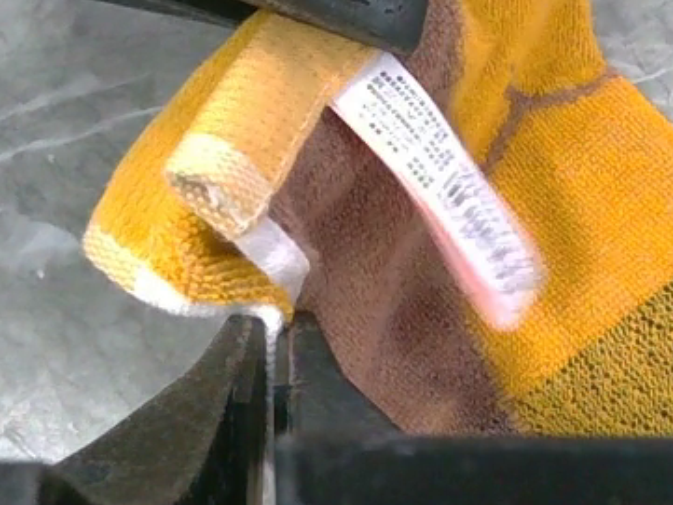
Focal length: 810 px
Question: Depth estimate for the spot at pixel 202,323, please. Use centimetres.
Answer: 19.8 centimetres

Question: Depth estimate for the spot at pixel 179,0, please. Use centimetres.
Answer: 13.7 centimetres

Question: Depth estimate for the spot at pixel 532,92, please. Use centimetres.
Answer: 18.8 centimetres

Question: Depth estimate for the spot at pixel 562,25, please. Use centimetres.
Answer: 18.6 centimetres

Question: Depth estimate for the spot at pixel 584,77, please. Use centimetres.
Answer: 19.0 centimetres

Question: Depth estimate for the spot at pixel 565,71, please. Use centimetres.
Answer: 18.9 centimetres

